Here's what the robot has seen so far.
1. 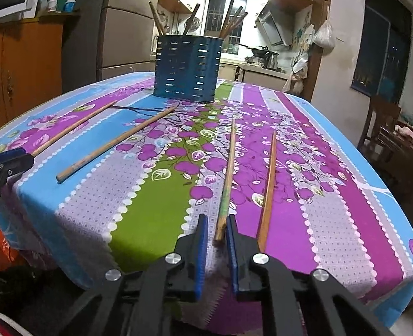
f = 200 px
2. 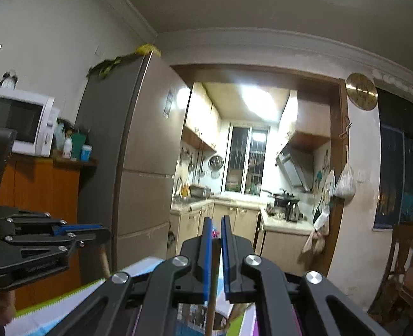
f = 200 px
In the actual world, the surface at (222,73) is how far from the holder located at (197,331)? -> 181.2 centimeters
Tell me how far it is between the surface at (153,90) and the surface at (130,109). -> 20.1 centimeters
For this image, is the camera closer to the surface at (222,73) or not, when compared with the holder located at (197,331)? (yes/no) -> No
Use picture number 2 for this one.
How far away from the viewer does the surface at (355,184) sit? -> 119.4 centimeters
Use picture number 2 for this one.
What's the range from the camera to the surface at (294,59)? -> 140.3 centimeters
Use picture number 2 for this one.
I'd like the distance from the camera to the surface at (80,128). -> 94.3 centimeters
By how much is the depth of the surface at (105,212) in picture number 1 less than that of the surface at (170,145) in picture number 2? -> 121.5 centimeters
